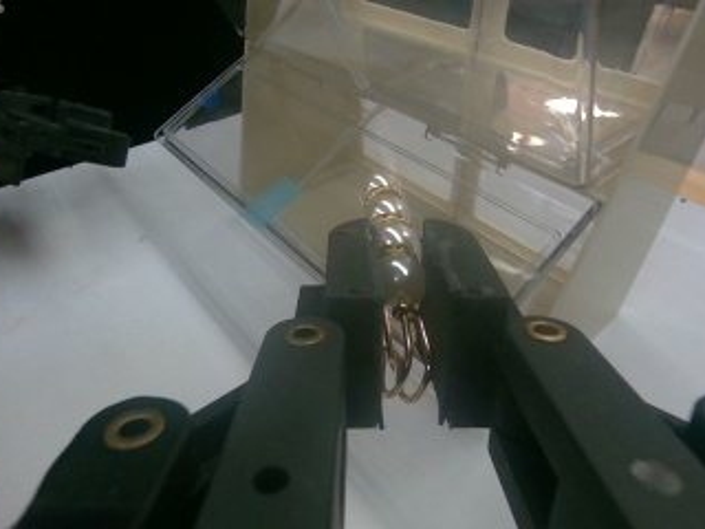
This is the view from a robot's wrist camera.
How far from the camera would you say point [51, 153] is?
Its depth is about 32.0 cm.

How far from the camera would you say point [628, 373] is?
Its depth is about 26.8 cm.

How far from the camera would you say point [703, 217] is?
Its depth is about 37.6 cm.

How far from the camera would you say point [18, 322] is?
Its depth is about 31.0 cm.

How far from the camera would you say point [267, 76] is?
Its depth is about 32.1 cm.

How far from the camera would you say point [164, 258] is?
Its depth is about 35.3 cm.

